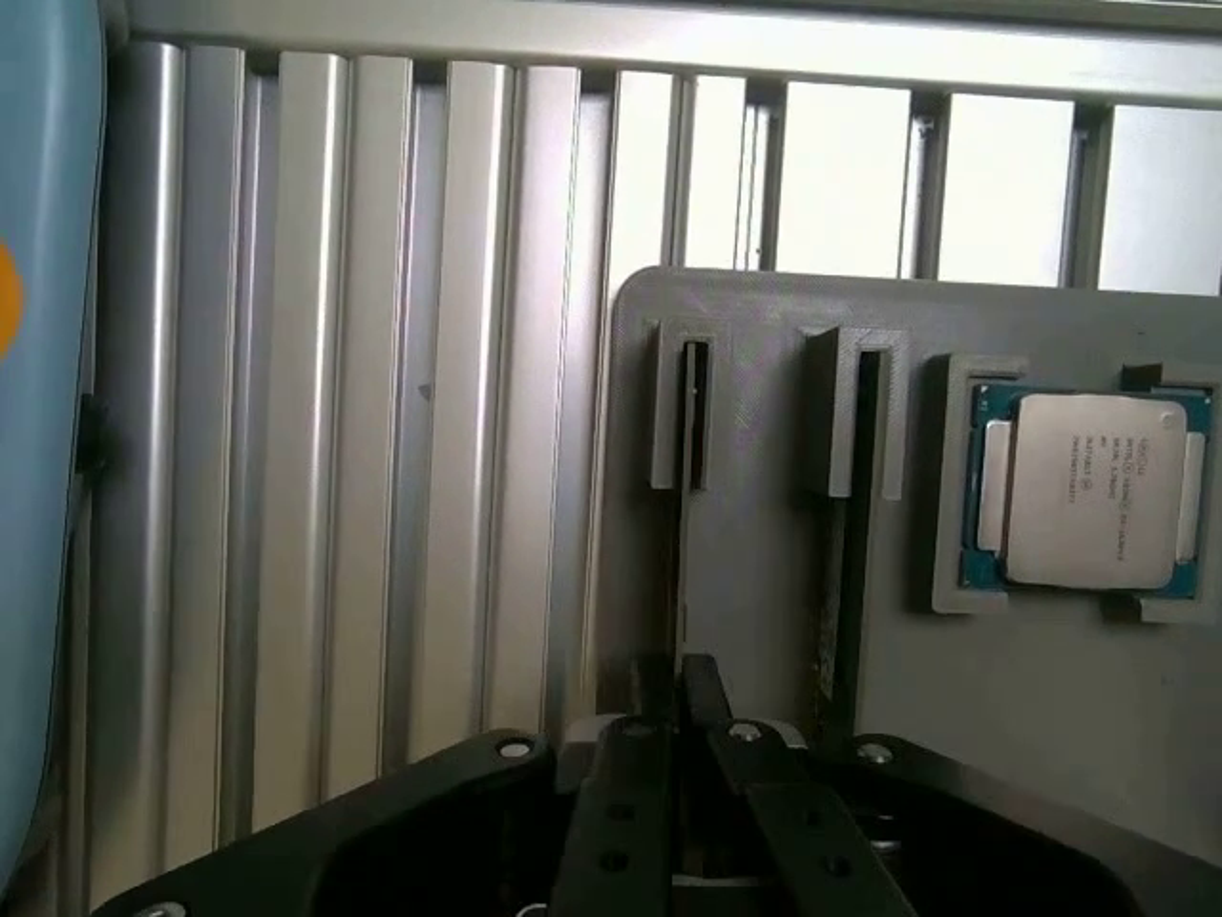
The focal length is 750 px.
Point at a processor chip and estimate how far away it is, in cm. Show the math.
Pixel: (1096, 467)
Endpoints: (1089, 587), (1100, 396)
Apparent size = sqrt((1100 - 1089)^2 + (587 - 396)^2) = 191 px
True size ≈ 4.2 cm
Depth = focal length * true size / apparent size = 750 * 4.2 / 191 = 16.5 cm
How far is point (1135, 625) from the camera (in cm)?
17.8
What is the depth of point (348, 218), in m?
0.182
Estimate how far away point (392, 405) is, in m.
0.183
